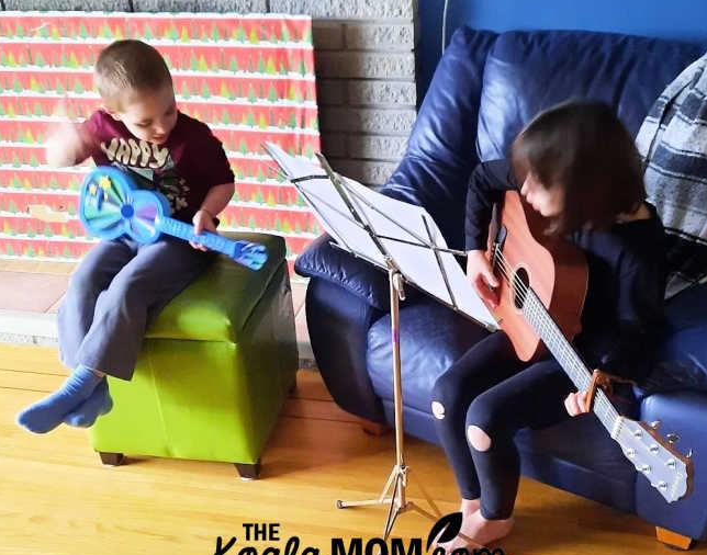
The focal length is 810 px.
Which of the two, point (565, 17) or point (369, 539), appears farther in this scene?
point (565, 17)

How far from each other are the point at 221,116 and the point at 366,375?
2.97 ft

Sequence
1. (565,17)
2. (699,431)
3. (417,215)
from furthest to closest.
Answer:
(565,17)
(699,431)
(417,215)

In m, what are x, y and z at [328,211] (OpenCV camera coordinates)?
(-0.04, -0.11, 1.40)

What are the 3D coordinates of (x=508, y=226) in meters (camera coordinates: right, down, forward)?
(0.30, -0.10, 1.57)

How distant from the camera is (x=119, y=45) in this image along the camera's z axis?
1.66m

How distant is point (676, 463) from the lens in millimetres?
1108

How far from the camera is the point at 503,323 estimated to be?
159 centimetres

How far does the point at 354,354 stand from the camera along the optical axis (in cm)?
177

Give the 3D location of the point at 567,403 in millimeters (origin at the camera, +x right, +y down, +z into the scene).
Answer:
(351, 206, 1328)

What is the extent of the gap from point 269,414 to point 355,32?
99cm

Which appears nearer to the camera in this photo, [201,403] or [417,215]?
[417,215]

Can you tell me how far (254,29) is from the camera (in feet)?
6.92

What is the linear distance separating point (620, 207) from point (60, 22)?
1.65m

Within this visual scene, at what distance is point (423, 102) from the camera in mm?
2069

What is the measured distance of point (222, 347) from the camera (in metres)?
1.70

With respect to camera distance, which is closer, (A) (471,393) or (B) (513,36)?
(A) (471,393)

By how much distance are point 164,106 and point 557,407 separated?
987mm

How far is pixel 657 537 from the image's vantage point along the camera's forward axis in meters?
1.65

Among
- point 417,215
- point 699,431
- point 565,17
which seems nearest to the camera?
point 417,215

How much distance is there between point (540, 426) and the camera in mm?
1526

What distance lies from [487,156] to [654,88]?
0.40m

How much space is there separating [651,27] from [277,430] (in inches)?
52.8
